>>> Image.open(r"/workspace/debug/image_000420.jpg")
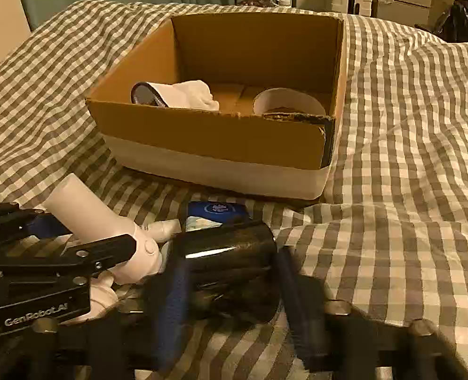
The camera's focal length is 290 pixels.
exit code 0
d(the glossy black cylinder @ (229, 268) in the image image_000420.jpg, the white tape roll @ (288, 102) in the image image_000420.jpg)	250mm
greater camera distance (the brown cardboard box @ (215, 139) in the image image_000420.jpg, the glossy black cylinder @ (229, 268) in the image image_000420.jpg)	the brown cardboard box
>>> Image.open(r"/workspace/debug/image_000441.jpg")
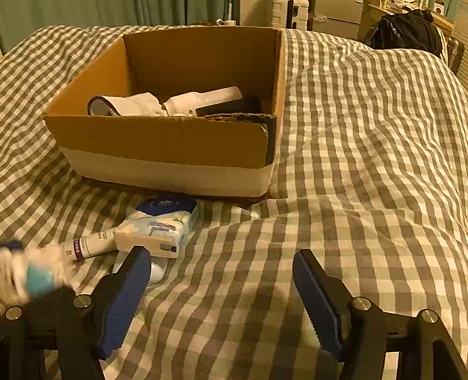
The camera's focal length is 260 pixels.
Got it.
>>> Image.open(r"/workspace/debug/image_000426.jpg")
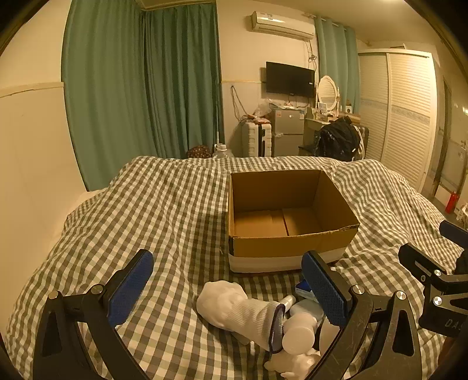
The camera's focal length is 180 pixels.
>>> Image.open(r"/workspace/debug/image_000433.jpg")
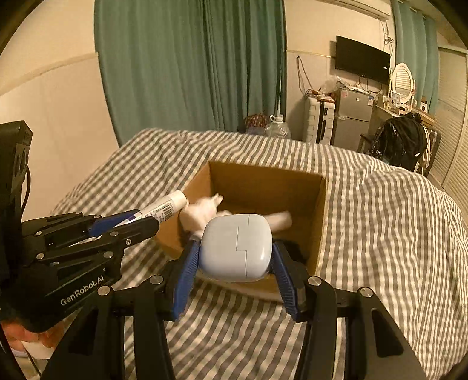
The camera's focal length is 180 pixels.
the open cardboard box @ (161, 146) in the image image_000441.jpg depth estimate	187mm
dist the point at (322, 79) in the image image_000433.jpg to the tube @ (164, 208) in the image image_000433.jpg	2213mm
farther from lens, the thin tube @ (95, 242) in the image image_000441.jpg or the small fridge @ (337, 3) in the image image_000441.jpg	the small fridge
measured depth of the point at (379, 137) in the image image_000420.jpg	285mm
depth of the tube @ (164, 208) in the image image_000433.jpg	163mm
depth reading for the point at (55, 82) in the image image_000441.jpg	323mm
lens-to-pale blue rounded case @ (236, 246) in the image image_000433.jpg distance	103mm
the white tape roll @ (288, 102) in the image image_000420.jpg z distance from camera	321mm
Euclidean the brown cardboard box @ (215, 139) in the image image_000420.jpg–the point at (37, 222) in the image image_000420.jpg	143mm
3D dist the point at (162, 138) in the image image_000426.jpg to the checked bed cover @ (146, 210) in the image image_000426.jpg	1558mm
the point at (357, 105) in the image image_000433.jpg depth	1386mm
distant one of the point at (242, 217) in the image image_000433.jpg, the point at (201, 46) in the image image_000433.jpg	the point at (201, 46) in the image image_000433.jpg
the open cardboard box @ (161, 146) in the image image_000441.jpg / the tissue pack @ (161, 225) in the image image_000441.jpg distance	59mm
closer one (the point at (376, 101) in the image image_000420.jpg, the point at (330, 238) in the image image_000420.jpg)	the point at (330, 238) in the image image_000420.jpg
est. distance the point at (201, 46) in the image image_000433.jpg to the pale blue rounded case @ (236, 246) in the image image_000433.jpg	2255mm
